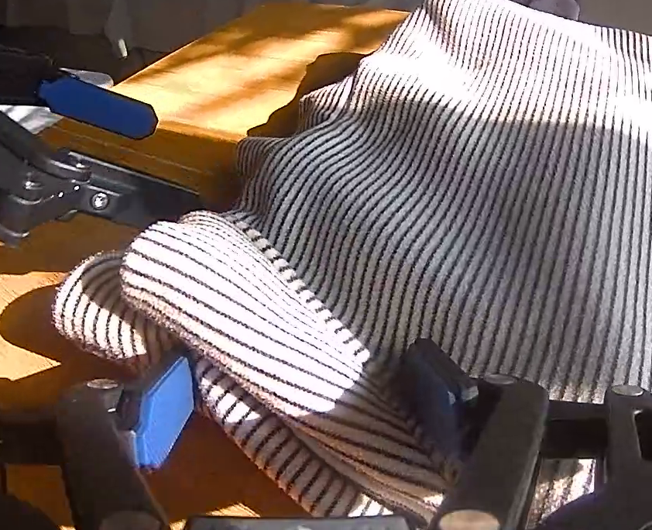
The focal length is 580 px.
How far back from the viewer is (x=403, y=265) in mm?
180

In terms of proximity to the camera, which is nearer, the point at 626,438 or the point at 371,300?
the point at 626,438

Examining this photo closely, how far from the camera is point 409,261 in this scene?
0.18 meters

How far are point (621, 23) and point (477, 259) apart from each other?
682 millimetres

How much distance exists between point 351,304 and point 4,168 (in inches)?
4.27

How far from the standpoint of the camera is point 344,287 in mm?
180

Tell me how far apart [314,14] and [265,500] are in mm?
433

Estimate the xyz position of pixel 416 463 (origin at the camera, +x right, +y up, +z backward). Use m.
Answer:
(0.020, -0.044, -0.122)

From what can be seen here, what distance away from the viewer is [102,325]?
0.499ft

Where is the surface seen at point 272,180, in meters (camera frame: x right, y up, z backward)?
(-0.021, 0.033, -0.222)

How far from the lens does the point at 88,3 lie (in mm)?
1374

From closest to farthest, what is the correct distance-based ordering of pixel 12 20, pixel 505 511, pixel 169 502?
1. pixel 505 511
2. pixel 169 502
3. pixel 12 20

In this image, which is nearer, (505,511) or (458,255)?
(505,511)

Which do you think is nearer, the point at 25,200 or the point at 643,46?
the point at 25,200

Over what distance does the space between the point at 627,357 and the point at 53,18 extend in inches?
72.06

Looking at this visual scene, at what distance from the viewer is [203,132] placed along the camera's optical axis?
1.104 feet

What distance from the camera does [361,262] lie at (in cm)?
18.7

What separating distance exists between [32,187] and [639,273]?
0.18 meters

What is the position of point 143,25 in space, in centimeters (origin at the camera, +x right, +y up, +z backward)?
(-44.5, 58.3, -127.7)

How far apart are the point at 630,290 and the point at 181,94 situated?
1.055 feet

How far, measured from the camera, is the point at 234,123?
33.9 cm

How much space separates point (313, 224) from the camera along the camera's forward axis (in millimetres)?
203

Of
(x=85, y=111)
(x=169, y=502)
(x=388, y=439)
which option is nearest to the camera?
(x=388, y=439)
